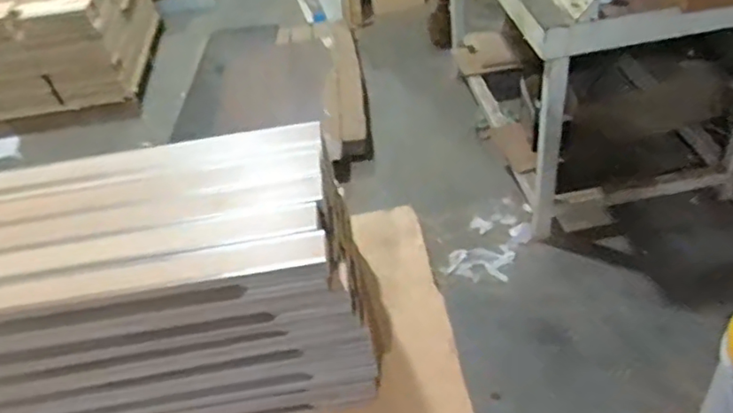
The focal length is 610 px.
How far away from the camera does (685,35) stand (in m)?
1.672

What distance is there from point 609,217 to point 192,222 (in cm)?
161.8

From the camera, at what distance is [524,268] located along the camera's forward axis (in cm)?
191.1

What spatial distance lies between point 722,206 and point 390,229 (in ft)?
4.986

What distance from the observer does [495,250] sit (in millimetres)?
1977

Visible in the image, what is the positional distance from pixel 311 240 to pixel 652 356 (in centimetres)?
148.5

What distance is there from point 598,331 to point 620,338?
6.3 cm

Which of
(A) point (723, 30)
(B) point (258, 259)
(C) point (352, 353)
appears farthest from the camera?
(A) point (723, 30)

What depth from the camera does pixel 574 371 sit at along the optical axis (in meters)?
1.593

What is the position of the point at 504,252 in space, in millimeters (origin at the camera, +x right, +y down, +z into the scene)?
(454, 152, 1970)

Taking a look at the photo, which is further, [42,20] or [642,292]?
[42,20]

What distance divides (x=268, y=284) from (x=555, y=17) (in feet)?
3.929

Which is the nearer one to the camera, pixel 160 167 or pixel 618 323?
pixel 160 167

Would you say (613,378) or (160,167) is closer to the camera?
(160,167)

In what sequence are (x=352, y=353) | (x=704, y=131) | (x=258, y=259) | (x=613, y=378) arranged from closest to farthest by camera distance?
(x=258, y=259) < (x=352, y=353) < (x=613, y=378) < (x=704, y=131)

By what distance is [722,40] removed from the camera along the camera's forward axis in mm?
1821

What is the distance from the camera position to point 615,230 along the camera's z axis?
1948mm

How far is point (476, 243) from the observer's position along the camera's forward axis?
2.006 m

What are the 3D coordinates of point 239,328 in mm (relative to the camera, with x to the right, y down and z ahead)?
(-125, 122, 604)

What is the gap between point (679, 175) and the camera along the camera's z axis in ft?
6.771

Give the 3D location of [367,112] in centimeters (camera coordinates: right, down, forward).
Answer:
(0.8, -38.0, 252.5)

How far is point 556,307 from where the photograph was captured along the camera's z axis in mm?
1810

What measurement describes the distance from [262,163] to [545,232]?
1484 mm
